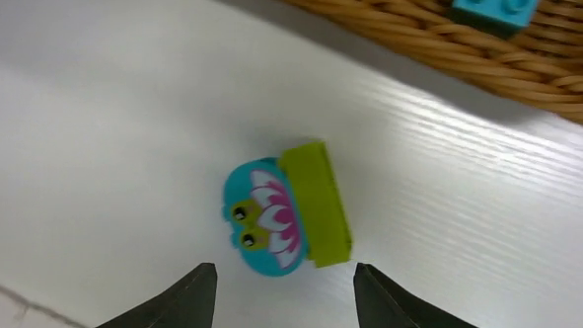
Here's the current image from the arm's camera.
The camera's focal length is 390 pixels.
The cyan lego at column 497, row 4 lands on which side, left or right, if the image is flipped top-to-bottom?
Right
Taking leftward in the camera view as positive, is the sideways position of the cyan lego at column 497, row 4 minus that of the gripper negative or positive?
Negative
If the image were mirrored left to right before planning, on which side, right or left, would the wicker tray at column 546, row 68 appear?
Left
